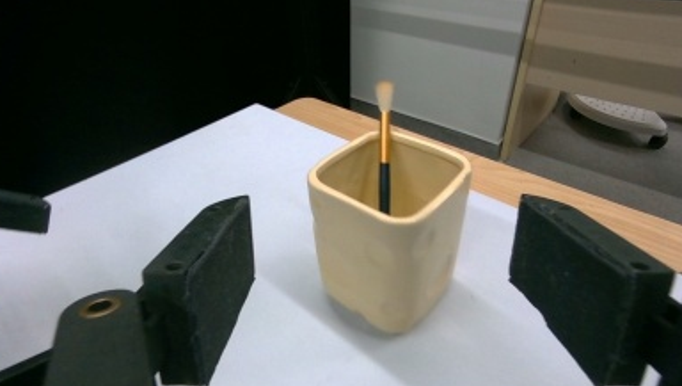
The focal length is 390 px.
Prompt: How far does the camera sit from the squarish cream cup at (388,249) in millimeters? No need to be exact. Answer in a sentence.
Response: Looking through the camera, the squarish cream cup at (388,249) is about 209 millimetres away.

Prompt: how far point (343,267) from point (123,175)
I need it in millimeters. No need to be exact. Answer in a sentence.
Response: The vector from point (343,267) to point (123,175) has a length of 328 millimetres.

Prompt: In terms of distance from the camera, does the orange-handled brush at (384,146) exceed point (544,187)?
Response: nope

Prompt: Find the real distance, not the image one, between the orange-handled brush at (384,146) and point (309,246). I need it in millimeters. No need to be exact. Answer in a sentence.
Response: From the orange-handled brush at (384,146) to point (309,246) it is 123 millimetres.

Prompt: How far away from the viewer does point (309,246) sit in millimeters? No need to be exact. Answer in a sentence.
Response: Along the camera's viewing axis, point (309,246) is 339 millimetres out.

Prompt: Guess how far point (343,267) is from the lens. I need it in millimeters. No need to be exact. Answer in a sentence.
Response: The distance between the camera and point (343,267) comes out to 248 millimetres.

